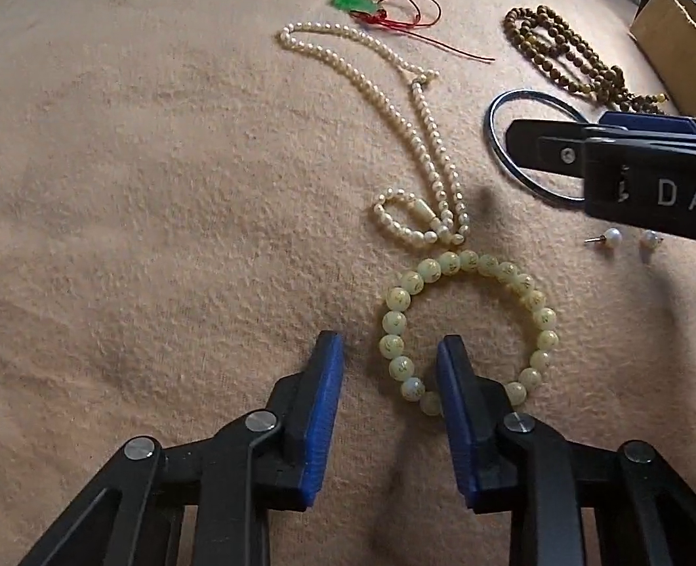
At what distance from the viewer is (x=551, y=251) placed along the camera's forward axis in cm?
14.3

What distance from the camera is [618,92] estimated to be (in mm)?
183

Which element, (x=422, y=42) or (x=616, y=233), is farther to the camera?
(x=422, y=42)

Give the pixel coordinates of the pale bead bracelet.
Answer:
(471, 328)

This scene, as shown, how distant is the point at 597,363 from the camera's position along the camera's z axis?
0.421 feet

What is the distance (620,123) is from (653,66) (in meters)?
0.174

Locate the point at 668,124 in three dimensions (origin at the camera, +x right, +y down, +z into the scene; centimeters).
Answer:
(14.1, -6.7, 12.7)

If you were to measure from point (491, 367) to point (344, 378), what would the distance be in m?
0.048

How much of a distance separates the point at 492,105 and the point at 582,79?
91mm

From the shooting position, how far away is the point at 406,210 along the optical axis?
14.2cm

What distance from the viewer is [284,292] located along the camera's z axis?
0.126 m

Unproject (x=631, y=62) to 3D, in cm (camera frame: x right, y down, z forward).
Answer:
(21.6, -16.6, 21.9)

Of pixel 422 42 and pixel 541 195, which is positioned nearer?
pixel 541 195

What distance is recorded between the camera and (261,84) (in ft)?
0.508

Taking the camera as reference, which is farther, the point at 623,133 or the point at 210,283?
the point at 210,283

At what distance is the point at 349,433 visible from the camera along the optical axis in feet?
0.373

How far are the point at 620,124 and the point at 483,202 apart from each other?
0.289 feet

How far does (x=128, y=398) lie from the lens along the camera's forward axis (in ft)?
0.353
